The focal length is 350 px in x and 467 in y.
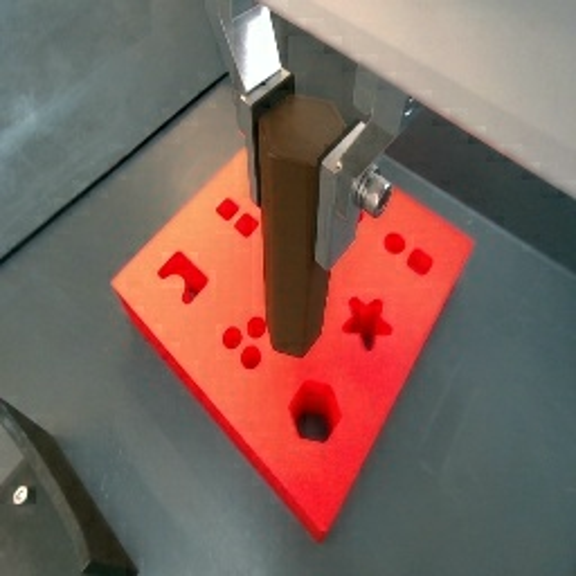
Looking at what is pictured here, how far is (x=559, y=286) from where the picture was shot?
0.353 meters

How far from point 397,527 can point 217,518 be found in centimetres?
13.6

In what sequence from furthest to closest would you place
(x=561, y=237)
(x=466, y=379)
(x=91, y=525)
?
(x=561, y=237), (x=466, y=379), (x=91, y=525)

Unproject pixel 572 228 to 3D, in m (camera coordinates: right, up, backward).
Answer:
(0.284, 0.043, -0.339)

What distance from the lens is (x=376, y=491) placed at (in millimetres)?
273

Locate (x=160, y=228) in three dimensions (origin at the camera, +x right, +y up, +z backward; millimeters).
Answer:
(-135, 50, -391)

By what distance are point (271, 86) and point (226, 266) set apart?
0.618 ft

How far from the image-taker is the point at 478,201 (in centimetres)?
38.7

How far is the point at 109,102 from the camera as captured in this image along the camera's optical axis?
42.8cm

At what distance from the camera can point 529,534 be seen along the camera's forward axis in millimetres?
259

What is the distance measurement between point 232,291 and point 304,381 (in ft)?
0.276

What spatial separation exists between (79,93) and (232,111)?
18.5cm

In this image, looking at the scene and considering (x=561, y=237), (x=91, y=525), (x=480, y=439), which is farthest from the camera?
(x=561, y=237)

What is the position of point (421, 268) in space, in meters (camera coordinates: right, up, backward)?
(0.127, 0.013, -0.317)

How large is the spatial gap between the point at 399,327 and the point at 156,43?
1.354 feet

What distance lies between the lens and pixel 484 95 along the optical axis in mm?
63

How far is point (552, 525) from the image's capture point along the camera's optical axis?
262 mm

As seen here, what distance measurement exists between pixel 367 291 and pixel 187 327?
14.9 centimetres

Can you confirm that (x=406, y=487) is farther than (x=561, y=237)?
No

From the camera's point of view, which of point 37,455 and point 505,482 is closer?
point 37,455

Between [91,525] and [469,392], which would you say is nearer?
[91,525]

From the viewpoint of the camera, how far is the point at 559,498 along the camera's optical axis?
0.270 m

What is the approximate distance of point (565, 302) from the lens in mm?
345
